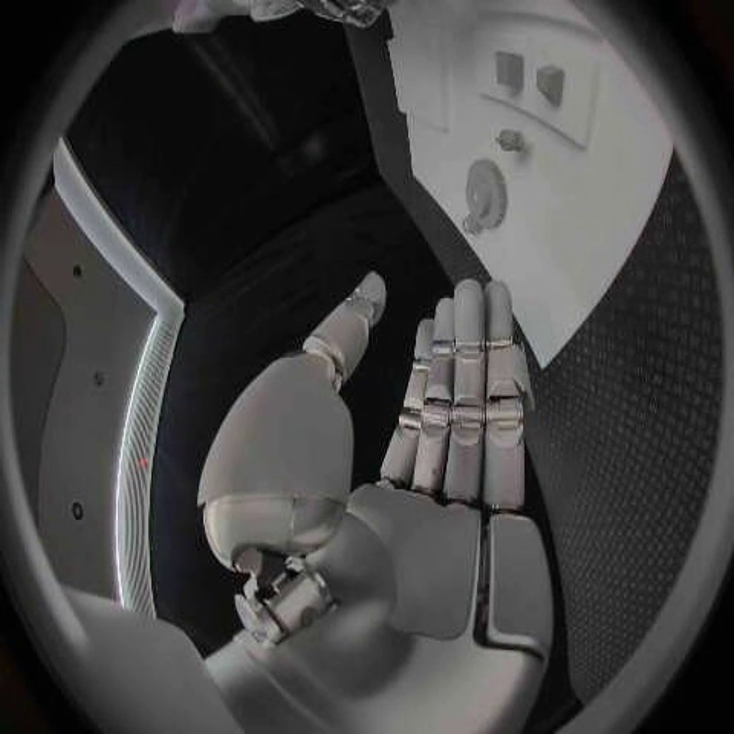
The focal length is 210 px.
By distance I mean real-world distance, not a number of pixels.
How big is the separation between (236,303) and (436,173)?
1215mm

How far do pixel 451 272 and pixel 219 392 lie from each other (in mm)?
1101

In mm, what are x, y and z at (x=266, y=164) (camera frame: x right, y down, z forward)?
(-536, -847, 813)

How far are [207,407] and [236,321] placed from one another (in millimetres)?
410

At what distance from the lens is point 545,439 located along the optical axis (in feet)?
0.688

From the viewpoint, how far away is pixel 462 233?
27.6cm

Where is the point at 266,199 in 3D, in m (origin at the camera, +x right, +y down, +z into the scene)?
(-0.593, -0.775, 0.970)

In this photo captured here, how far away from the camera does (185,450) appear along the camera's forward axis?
853mm

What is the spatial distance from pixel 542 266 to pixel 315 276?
1006mm

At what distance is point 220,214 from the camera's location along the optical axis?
35.55 inches

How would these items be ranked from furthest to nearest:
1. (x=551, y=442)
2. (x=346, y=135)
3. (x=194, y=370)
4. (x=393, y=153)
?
(x=194, y=370) > (x=346, y=135) > (x=393, y=153) > (x=551, y=442)

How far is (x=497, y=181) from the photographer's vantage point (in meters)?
0.148

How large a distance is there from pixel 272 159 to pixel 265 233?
16.12 inches

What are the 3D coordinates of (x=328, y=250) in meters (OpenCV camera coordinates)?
(-0.226, -0.507, 1.048)

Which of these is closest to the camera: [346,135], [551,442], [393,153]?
[551,442]

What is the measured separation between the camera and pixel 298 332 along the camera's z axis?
2.990 ft

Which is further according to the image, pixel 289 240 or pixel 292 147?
pixel 289 240

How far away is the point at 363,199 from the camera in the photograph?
1.148 m

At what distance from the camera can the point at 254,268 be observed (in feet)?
3.746

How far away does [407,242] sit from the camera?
0.979 meters

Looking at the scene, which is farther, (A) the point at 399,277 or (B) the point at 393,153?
(A) the point at 399,277

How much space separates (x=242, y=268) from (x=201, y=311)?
0.397 m
